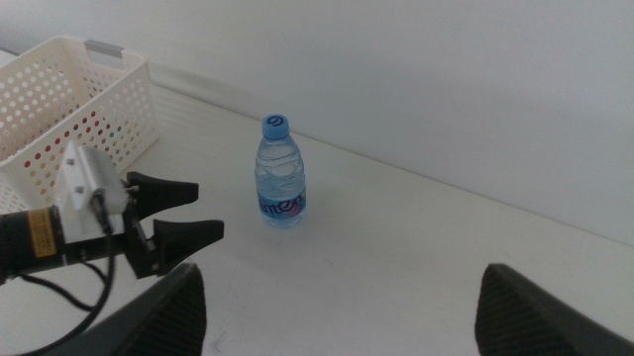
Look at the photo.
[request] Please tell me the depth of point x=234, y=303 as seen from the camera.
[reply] The camera is 537 millimetres from point x=234, y=303.
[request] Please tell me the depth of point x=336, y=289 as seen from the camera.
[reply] The camera is 555 millimetres from point x=336, y=289.
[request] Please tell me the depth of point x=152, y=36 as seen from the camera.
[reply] The camera is 788 millimetres from point x=152, y=36.
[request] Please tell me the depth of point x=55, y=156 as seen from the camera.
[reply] The camera is 563 millimetres from point x=55, y=156.
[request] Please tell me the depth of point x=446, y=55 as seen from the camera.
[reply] The camera is 563 millimetres from point x=446, y=55.
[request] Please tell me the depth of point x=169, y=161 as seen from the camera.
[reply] The camera is 717 millimetres from point x=169, y=161.
